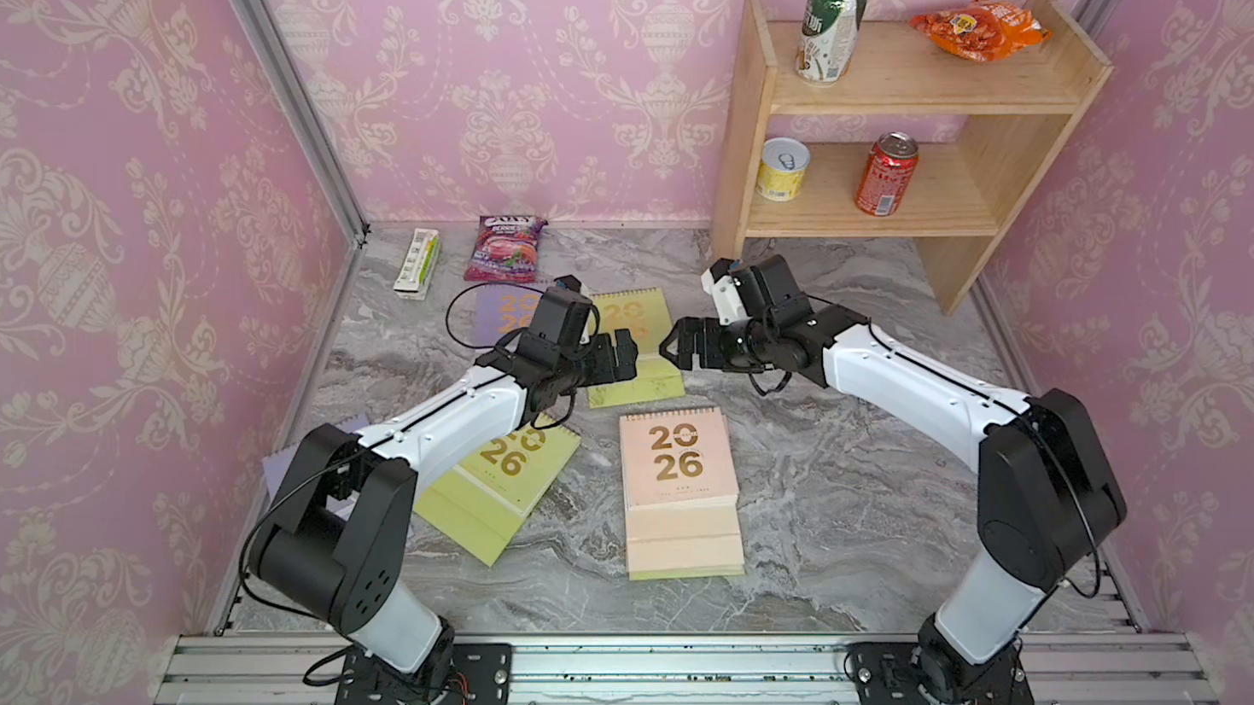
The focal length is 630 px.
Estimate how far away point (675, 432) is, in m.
0.91
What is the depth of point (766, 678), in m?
0.77
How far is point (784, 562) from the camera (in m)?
0.84
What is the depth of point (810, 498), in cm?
89.5
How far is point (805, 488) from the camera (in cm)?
90.4
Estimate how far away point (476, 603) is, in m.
0.81
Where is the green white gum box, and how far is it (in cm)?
(415, 274), 109.5 cm
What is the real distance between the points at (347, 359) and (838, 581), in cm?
81.1
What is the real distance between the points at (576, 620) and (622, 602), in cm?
6.2
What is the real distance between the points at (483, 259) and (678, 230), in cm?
37.4
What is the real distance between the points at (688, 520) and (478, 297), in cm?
52.4
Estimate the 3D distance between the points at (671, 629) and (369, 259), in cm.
81.8
